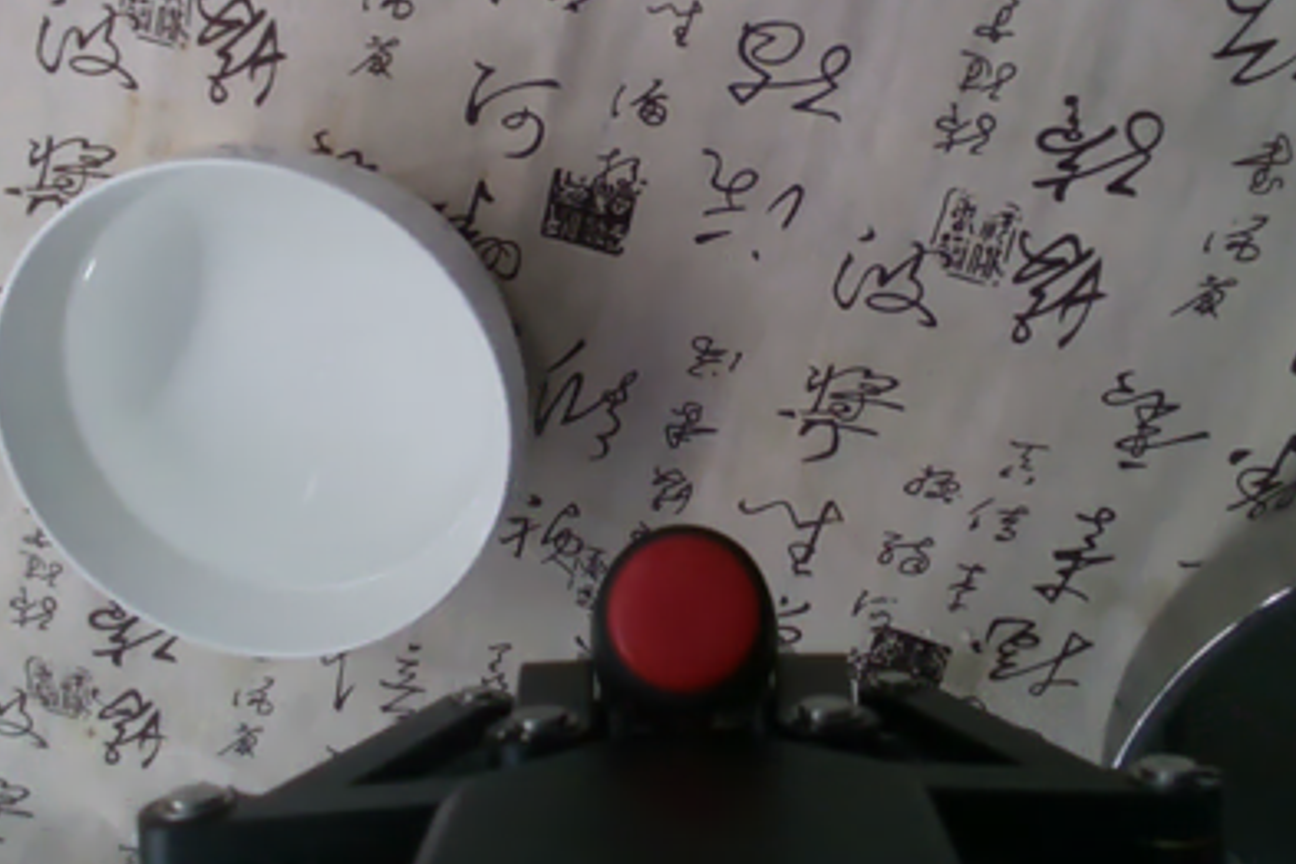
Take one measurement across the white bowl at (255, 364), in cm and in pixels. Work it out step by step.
Actual size ≈ 18.2 cm
Opposite edges: (257, 159), (257, 654)
Size in the image = 654 - 159 = 495 px
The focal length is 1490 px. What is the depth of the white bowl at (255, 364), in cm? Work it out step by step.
Depth = focal length × actual size / size in the image = 1490 × 18.2 / 495 = 54.8 cm
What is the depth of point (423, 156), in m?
0.55
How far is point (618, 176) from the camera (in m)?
0.54
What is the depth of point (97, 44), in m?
0.55
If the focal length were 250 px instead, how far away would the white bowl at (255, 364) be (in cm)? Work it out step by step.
Depth = focal length × actual size / size in the image = 250 × 18.2 / 495 = 9.2 cm
